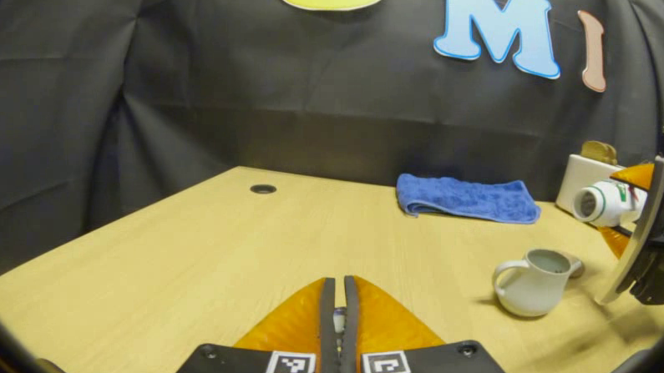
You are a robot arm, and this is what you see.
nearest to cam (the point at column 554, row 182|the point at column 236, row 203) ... the point at column 236, row 203
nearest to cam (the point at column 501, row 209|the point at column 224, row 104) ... the point at column 501, row 209
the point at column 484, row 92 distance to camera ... 543 mm
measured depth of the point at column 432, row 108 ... 584 mm
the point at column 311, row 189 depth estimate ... 614 mm
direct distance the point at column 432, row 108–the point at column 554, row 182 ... 452 mm
